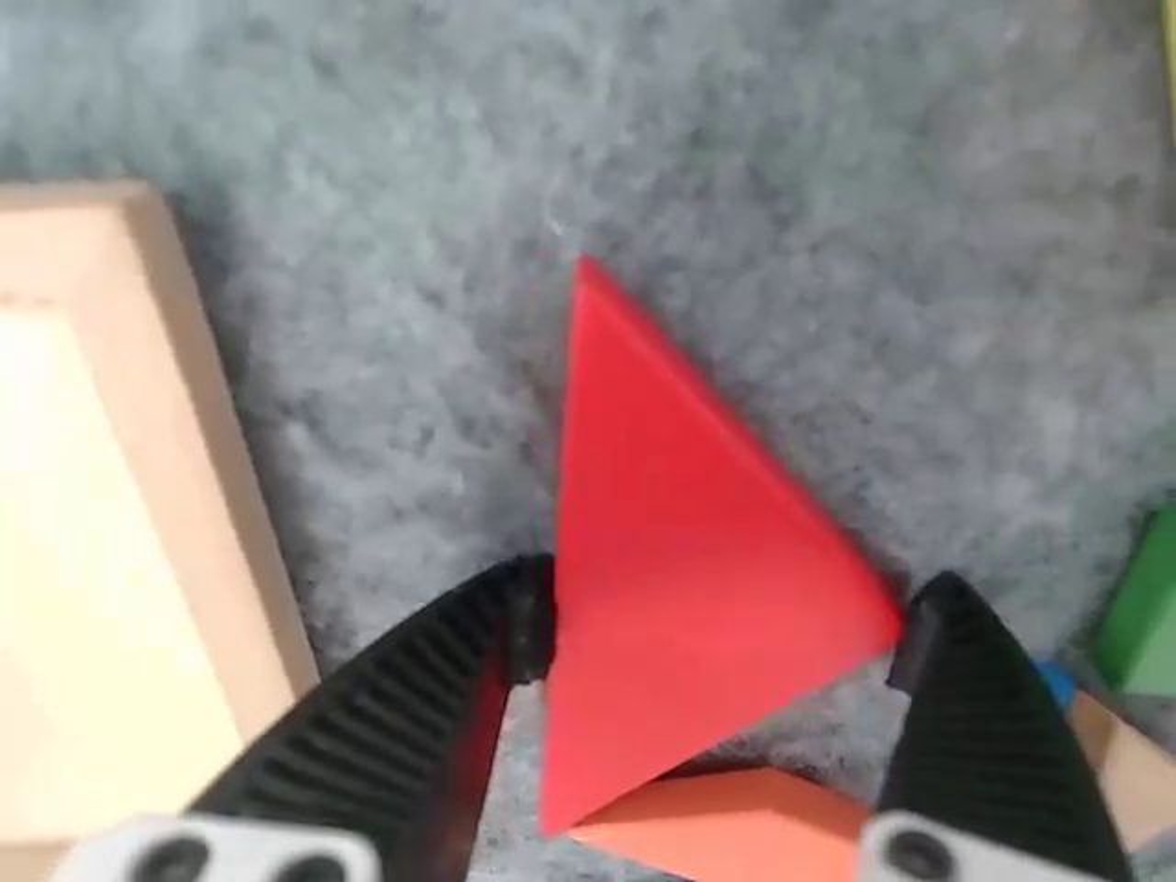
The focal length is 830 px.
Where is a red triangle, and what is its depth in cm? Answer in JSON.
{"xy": [689, 552], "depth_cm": 10.9}
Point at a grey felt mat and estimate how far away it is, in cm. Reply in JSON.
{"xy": [366, 239], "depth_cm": 9.3}
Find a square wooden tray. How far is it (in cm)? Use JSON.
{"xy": [203, 460], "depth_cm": 9.6}
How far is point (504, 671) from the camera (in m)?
0.109
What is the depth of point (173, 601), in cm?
11.8
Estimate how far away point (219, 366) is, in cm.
9.7
